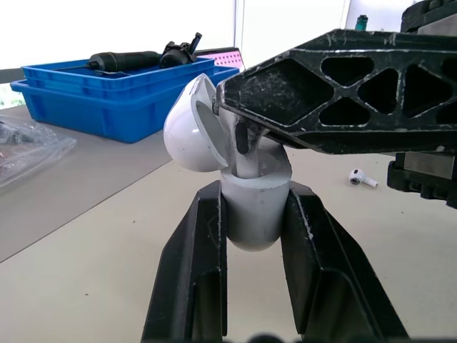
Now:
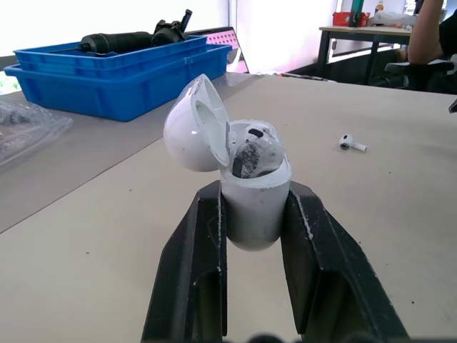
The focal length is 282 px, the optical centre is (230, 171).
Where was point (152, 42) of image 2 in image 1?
[160, 63]
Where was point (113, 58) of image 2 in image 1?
[121, 79]
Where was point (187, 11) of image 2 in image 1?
[197, 34]
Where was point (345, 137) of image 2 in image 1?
[355, 172]
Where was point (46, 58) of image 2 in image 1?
[53, 76]
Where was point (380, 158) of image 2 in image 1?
[391, 195]
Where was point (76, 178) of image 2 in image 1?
[77, 205]
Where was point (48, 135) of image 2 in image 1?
[51, 156]
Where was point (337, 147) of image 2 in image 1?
[347, 182]
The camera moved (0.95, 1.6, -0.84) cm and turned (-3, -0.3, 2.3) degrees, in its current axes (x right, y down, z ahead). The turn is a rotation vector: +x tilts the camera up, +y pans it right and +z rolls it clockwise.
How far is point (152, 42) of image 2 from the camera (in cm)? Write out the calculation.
Same point in image 1: (160, 63)
Lens distortion: small
Corrected for the turn = (160, 63) rotated by (3, 0.3, -2.3) degrees = (155, 49)
Shift in y = 49 − 42 = 7 px, too small to triangulate
Depth ≈ 50.5 cm
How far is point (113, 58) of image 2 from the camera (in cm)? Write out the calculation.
Same point in image 1: (121, 79)
Lens distortion: small
Corrected for the turn = (121, 79) rotated by (3, 0.3, -2.3) degrees = (117, 67)
Shift in y = 67 − 58 = 9 px, too small to triangulate
Depth ≈ 36.1 cm
